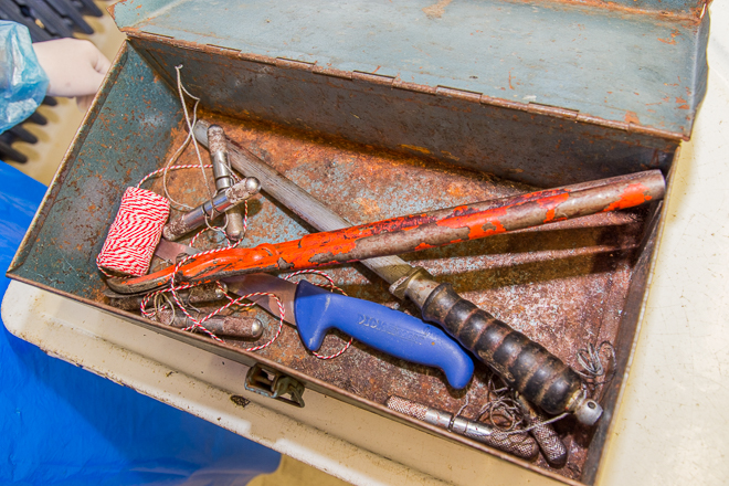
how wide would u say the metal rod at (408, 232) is 22 mm
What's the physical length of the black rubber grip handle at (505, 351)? 120 mm
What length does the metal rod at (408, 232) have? 386 mm
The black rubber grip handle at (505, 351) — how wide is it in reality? 31 mm
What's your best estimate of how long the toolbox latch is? 47 mm
